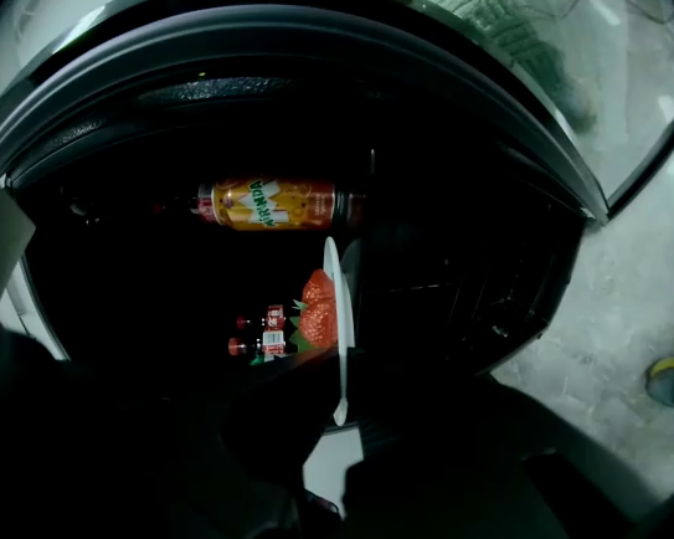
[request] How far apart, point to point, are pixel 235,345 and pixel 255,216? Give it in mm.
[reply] 224
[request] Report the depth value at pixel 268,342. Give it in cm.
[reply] 26.6
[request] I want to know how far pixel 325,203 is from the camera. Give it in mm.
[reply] 158
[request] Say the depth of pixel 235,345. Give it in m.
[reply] 0.270
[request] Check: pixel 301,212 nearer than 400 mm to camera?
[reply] yes
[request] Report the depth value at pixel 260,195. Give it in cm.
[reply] 14.3
